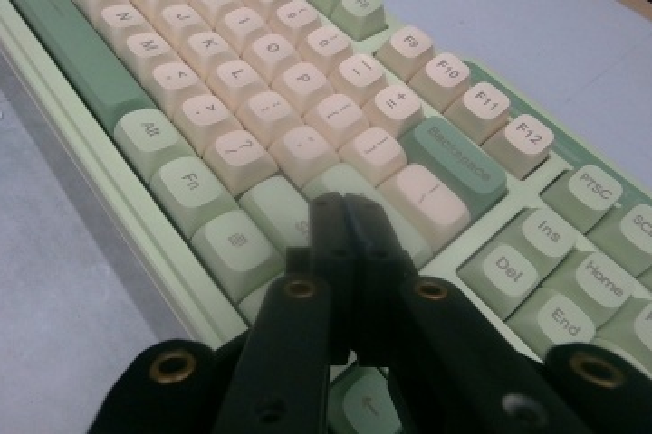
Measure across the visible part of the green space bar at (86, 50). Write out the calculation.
Real span ≈ 1.7 cm
Edge pixels: (62, 69), (101, 40)
Span in the image = sqrt((101 - 62)^2 + (69 - 40)^2) = 49 px
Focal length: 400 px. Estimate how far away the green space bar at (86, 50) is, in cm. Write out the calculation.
Depth = focal length * real span / span in the image = 400 * 1.7 / 49 = 13.9 cm
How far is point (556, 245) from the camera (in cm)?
11.7
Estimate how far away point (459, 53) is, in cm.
22.5
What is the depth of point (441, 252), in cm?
12.0
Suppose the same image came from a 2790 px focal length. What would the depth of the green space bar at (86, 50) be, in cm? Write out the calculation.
Depth = focal length * real span / span in the image = 2790 * 1.7 / 49 = 96.8 cm
